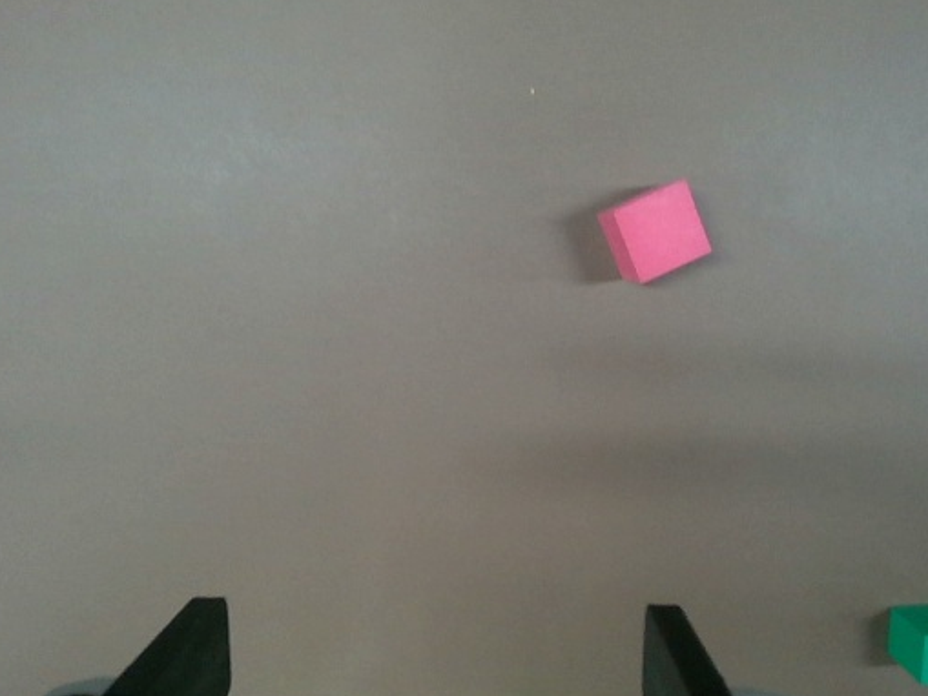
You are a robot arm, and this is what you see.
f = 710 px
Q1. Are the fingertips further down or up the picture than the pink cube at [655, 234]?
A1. down

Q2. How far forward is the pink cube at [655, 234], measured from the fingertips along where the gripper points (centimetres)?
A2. roughly 37.9 cm

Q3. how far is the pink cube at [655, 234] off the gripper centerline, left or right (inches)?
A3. right by 5.5 in

